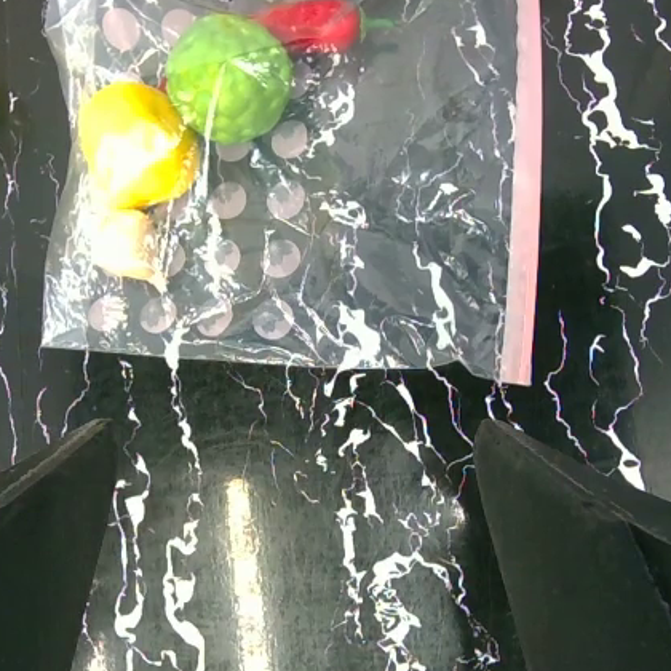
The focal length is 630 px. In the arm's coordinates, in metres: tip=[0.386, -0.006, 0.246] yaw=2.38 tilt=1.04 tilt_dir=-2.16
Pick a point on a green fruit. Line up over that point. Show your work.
Green fruit: pixel (229, 67)
Going straight down, the gripper lands at: (414, 439)
Error right in the image ≈ -0.086 m
Error up in the image ≈ 0.208 m
Image right, in the arm's axes = (cos(yaw), sin(yaw)) = (cos(2.38), sin(2.38)) = (-0.724, 0.690)
Image up, in the arm's axes = (-sin(yaw), cos(yaw)) = (-0.690, -0.724)
Move = error right × image right + error up × image up = -0.086 × (-0.724, 0.690) + 0.208 × (-0.690, -0.724) = (-0.081, -0.210) m
New position = tip + move = (0.386, -0.006) + (-0.081, -0.210) = (0.305, -0.216) m
Length of the move = √((-0.081)² + (-0.210)²) = 0.225 m
Lined up already (within 0.02 m)? 0.225 ≥ 0.02, so no
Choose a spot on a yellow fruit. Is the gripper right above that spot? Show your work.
Yellow fruit: pixel (141, 154)
Going straight down, the gripper lands at: (414, 439)
Error right in the image ≈ -0.149 m
Error up in the image ≈ 0.170 m
Image right, in the arm's axes = (cos(yaw), sin(yaw)) = (cos(2.38), sin(2.38)) = (-0.724, 0.690)
Image up, in the arm's axes = (-sin(yaw), cos(yaw)) = (-0.690, -0.724)
Move = error right × image right + error up × image up = -0.149 × (-0.724, 0.690) + 0.170 × (-0.690, -0.724) = (-0.009, -0.226) m
New position = tip + move = (0.386, -0.006) + (-0.009, -0.226) = (0.377, -0.232) m
Length of the move = √((-0.009)² + (-0.226)²) = 0.226 m
Lined up (within 0.02 m)? 0.226 ≥ 0.02, so no
